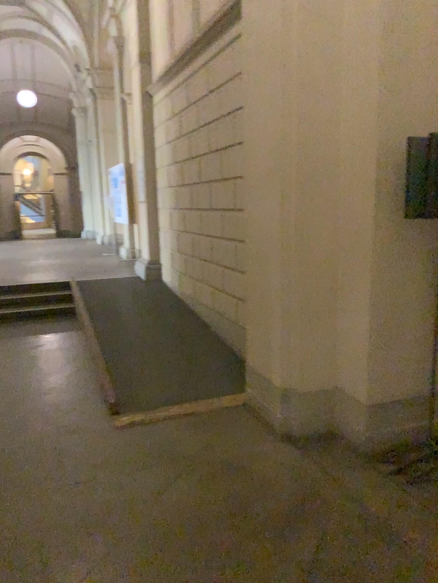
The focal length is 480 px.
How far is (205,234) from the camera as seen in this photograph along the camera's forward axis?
16.3 feet

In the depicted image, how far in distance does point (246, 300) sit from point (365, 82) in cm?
154

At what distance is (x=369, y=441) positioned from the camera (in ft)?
9.55

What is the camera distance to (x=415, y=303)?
2.81 m

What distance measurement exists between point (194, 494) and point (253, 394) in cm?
106

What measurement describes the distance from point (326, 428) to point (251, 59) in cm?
236

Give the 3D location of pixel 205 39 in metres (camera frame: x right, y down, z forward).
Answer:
(-0.12, -2.34, 4.57)

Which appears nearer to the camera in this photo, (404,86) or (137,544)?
(137,544)

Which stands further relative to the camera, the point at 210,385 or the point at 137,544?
the point at 210,385

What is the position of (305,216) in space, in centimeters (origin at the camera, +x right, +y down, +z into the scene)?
(53, -41, 290)

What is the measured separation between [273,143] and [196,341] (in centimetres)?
247

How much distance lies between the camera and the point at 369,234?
8.84 feet

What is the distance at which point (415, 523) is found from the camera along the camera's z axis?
88.6 inches

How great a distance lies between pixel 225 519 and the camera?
7.60ft

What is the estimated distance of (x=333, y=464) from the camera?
2752 mm

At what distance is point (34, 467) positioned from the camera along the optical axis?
110 inches

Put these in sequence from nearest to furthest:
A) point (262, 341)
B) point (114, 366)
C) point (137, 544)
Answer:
point (137, 544) < point (262, 341) < point (114, 366)

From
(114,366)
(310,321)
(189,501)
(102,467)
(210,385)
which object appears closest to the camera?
(189,501)

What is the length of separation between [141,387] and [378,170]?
2.40 meters

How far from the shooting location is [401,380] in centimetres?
290

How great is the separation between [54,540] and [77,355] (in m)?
2.72

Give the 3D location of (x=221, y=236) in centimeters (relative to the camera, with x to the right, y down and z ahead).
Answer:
(3, -45, 451)
